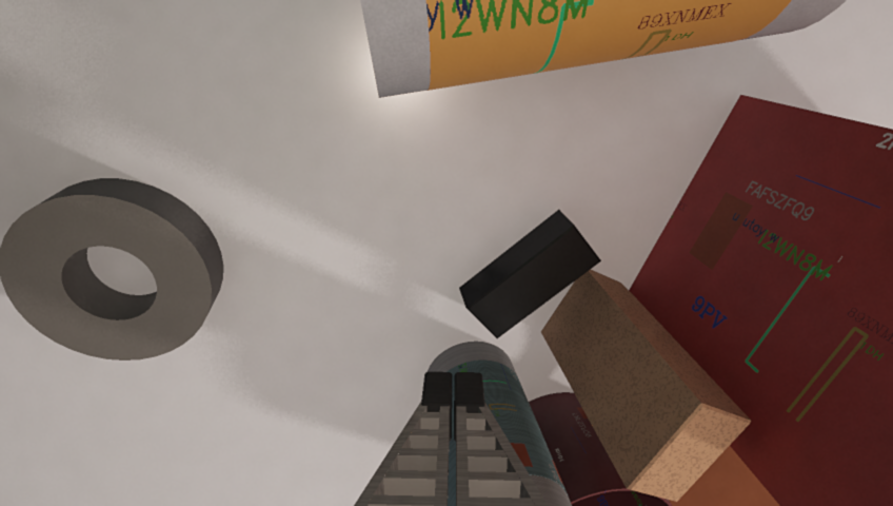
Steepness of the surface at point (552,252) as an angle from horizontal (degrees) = 1
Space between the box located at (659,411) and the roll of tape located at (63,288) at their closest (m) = 0.151
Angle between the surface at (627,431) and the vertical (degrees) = 0
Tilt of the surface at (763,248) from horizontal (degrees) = 90
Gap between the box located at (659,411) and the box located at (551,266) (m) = 0.010
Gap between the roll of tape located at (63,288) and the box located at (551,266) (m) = 0.103
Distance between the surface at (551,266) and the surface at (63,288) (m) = 0.190
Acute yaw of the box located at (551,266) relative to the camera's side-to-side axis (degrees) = 39
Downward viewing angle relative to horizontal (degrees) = 62
